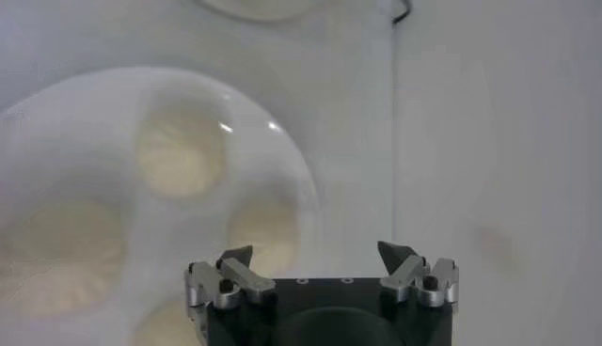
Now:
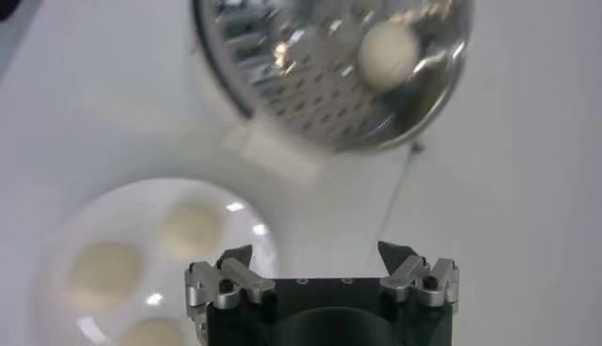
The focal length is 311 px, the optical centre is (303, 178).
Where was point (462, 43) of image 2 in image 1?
out of view
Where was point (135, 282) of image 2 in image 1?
[123, 253]
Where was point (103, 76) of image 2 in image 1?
out of view
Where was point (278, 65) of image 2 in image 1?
out of view
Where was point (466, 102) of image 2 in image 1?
out of view
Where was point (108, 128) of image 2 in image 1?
out of view
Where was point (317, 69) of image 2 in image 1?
out of view
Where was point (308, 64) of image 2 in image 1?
out of view
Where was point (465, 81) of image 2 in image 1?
out of view
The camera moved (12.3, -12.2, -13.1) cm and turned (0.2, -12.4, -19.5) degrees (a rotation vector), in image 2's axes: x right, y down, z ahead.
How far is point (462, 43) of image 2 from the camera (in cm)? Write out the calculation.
In image 1: out of view, so can't triangulate
Estimated depth ~ 33.7 cm
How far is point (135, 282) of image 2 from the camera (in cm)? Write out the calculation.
In image 1: (123, 253)
Lens distortion: small
Corrected for the turn = (123, 253) rotated by (-0.2, 12.4, 19.5) degrees = (190, 199)
Parallax in y = 199 - 282 = -83 px
Pixels from centre = 199 - 178 = 21 px
Depth = (focal length * move down - pixels from centre * move ahead) / parallax = (311 * (-12.2) - 21 * (-13.1)) / (-83) = (-3794.2 - (-275.1)) / (-83) = -3519.1 / (-83) = 42.4 cm
